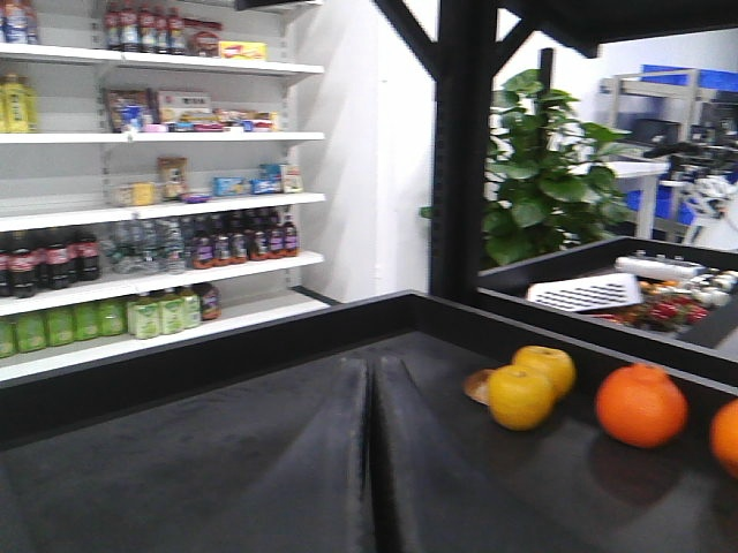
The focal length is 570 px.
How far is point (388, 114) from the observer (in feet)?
8.129

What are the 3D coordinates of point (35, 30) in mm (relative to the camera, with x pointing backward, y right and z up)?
(-2067, -1188, 827)

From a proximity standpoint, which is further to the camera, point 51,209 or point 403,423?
point 51,209

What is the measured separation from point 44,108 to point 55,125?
70mm

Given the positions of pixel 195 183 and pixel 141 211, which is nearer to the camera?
pixel 141 211

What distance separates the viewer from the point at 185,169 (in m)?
2.562

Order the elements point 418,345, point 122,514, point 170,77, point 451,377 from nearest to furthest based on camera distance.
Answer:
point 122,514
point 451,377
point 418,345
point 170,77

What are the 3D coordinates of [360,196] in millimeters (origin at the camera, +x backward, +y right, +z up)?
(-2734, -26, 304)

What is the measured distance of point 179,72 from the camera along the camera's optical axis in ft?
8.201

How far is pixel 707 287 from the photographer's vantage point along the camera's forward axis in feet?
3.922

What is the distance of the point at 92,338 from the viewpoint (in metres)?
2.370

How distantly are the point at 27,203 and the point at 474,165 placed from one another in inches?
78.19

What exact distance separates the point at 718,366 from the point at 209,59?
2.110 meters

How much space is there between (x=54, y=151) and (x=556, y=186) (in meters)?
2.004

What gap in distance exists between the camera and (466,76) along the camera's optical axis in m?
0.957

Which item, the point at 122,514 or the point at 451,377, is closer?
the point at 122,514

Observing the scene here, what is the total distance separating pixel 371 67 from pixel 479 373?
2.000 meters

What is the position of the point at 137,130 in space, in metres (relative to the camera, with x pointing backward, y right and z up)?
(-2.261, -0.897, 0.509)

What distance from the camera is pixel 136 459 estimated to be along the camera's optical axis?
0.640 meters

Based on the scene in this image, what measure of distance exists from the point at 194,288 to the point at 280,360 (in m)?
1.767

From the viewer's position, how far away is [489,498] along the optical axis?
0.069 m

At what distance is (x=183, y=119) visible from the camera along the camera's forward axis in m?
2.496

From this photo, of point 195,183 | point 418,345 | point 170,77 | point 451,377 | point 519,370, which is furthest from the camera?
point 195,183
